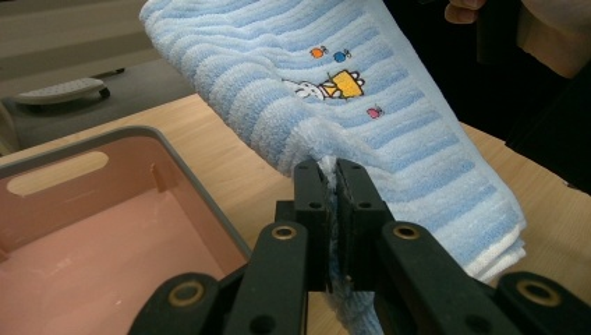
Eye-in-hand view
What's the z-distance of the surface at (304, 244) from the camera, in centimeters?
6.8 centimeters.

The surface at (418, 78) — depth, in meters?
0.202 meters.

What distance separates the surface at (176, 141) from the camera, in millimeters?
448 millimeters.

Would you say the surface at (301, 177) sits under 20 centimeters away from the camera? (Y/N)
Y.

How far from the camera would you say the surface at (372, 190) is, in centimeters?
8.8 centimeters.

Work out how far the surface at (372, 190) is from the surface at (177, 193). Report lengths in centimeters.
29.2 centimeters.

